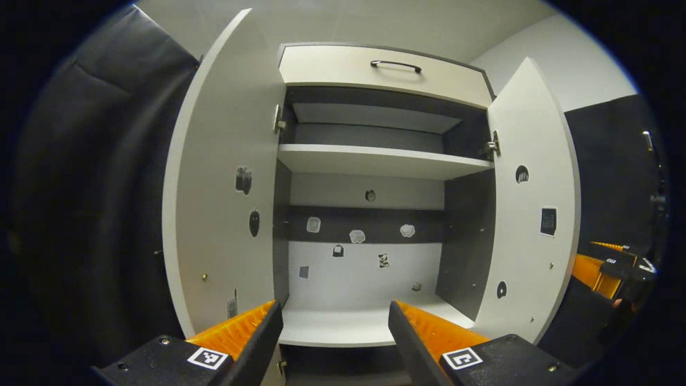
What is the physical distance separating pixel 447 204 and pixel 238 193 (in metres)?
0.593

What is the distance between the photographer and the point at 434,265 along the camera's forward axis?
625 mm

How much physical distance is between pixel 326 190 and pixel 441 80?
456mm

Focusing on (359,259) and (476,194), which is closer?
(476,194)

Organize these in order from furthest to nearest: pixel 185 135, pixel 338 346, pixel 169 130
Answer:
pixel 169 130
pixel 338 346
pixel 185 135

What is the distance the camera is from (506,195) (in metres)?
0.360

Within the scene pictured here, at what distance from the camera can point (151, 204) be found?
1.537ft

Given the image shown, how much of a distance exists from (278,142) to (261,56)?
200 millimetres

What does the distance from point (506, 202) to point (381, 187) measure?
1.189 feet

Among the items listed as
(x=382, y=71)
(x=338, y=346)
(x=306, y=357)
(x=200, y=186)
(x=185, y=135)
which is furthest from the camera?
(x=306, y=357)

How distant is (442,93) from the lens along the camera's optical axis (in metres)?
0.400

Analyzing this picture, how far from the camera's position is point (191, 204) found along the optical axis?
0.451 feet

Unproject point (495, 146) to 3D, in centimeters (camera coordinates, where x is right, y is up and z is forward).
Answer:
(33.1, 12.1, 39.0)

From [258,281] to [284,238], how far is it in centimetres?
27.0

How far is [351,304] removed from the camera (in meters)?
0.568

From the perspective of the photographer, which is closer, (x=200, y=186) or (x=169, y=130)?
(x=200, y=186)

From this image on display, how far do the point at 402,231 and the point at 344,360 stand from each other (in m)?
0.473

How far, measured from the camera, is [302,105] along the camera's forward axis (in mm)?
522

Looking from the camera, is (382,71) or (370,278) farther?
(370,278)

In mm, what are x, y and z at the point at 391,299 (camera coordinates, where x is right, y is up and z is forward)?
(157, -377, 610)

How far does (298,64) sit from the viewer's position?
0.392 meters

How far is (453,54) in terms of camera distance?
113.3cm

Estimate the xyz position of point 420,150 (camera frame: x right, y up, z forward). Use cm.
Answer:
(24.3, 15.6, 65.7)
